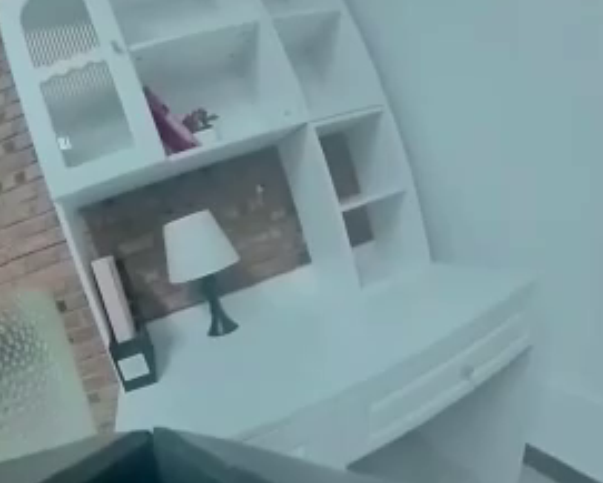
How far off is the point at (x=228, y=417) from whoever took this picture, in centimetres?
About 54.6 centimetres
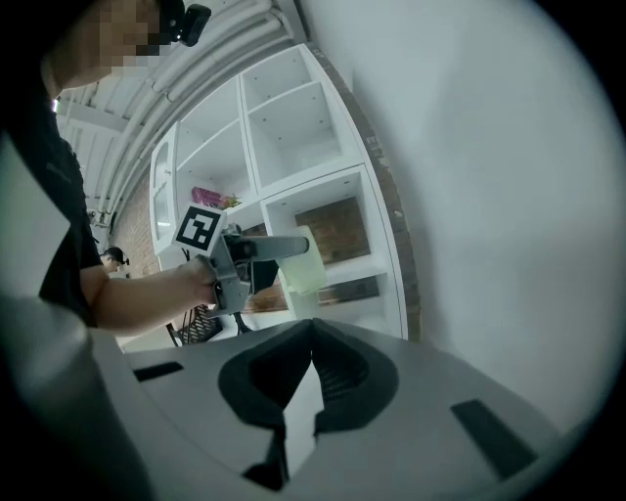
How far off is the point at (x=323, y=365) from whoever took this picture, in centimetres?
About 8.7 centimetres
